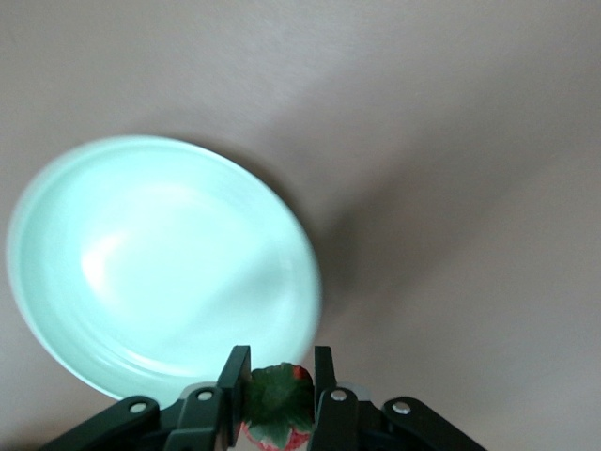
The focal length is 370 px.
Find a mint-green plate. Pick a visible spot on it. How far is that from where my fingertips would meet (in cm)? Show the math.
Where the fingertips would meet: at (280, 367), depth ≈ 16.4 cm
Mint-green plate: at (155, 258), depth ≈ 25.0 cm
Ahead = object depth - fingertip depth = 25.0 - 16.4 = 8.6 cm
Right of the fingertips ≈ -9.2 cm
Down from the fingertips ≈ -4.2 cm
Total distance = √(ahead² + right² + down²) = √(8.6² + (-9.2)² + (-4.2)²) = 13.3 cm
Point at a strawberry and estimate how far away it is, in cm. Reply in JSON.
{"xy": [278, 392], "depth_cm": 13.7}
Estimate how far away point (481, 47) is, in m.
0.209
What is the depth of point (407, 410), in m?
0.107
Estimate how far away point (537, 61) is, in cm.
21.1
